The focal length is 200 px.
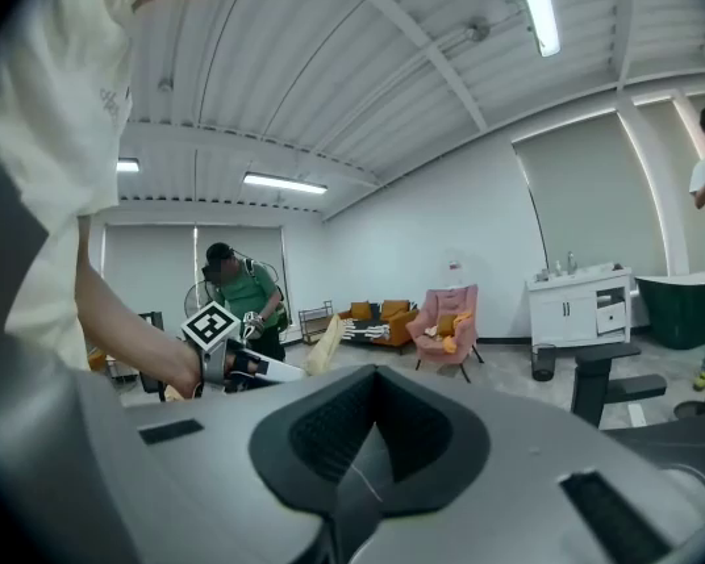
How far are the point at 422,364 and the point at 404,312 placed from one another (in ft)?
3.232

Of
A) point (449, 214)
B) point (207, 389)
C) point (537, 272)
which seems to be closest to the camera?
point (207, 389)

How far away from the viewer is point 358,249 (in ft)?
13.051

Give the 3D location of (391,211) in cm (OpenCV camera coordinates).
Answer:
(66.9, -124.7, 327.6)

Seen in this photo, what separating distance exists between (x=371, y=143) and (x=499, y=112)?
5.693ft

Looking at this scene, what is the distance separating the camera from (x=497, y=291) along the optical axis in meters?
2.109

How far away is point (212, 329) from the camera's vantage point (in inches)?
9.50

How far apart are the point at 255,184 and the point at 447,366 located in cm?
389.3

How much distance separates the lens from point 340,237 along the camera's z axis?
440.2 cm

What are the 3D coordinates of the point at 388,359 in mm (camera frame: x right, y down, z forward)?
(477, 1063, 2579)

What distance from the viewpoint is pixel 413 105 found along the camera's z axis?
1652 mm

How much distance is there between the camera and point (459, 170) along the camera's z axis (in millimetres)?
2289

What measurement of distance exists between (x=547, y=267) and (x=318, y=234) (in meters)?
4.489

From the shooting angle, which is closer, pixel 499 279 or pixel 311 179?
pixel 499 279

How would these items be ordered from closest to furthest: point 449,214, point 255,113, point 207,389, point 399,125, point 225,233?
point 207,389 → point 255,113 → point 399,125 → point 449,214 → point 225,233

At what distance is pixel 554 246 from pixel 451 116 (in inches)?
79.55

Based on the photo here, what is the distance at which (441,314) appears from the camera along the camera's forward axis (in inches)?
84.78

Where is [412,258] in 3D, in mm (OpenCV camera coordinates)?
(960, -377, 3056)

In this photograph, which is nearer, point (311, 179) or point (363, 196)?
point (311, 179)

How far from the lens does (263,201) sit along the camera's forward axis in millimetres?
3702

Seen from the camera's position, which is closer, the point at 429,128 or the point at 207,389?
the point at 207,389

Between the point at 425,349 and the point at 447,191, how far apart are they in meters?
2.190

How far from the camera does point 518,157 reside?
1695mm
